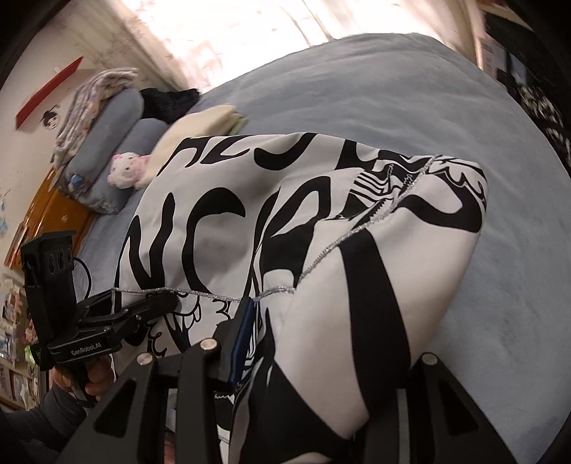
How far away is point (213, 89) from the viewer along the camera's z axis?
109.2 cm

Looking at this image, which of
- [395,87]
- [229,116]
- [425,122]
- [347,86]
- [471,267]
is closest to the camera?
[471,267]

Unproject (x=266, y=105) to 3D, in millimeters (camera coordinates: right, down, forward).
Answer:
(-58, -420, 558)

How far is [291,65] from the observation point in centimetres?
70.0

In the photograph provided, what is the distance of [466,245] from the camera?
62 millimetres

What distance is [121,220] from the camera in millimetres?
738

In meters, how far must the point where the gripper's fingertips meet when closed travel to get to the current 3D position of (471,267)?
0.186

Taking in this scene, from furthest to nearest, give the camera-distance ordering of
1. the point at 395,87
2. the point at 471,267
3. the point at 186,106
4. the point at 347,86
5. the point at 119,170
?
1. the point at 186,106
2. the point at 119,170
3. the point at 347,86
4. the point at 395,87
5. the point at 471,267

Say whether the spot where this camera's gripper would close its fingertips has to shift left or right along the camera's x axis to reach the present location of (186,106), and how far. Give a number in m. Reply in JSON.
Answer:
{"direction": "left", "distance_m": 0.590}

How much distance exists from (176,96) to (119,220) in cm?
91.4

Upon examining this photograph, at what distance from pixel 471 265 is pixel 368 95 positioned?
0.420 m

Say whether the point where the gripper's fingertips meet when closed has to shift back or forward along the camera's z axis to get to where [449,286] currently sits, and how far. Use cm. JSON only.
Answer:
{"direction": "back", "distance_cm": 7.0}

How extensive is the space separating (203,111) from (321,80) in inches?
15.03

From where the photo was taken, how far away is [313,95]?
18.54 inches

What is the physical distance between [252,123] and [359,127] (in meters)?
0.319

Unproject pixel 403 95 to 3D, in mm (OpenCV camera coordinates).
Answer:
(251, -322, 334)

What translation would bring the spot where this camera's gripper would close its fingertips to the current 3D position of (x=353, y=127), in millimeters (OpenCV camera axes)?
(120, -250, 213)

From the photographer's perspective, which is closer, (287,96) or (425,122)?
(425,122)

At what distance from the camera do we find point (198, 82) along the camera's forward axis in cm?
106.4

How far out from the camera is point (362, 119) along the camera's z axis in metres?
0.348

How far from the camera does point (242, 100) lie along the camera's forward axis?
0.683 metres

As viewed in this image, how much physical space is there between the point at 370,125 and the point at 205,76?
1.310m

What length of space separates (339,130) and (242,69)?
3.688ft

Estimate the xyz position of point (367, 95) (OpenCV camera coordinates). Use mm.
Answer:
(182, -336, 380)

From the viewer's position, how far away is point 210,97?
970mm

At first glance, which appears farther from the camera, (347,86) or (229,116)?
(229,116)

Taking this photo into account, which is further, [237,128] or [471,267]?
[237,128]
